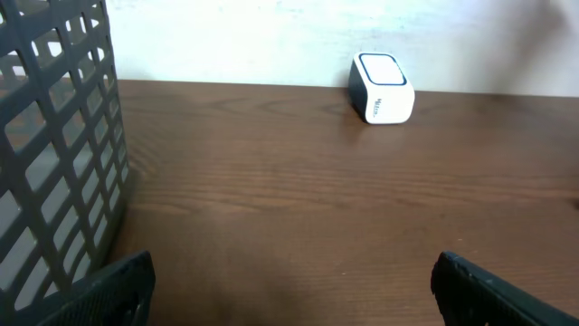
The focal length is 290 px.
**Question:** Compute the distance along the gripper's forward axis from the finger tips to the scanner.
**Answer:** 39.4 cm.

**Question:** The scanner sideways from the fingers: how far?
**Answer:** 14.1 cm to the right.

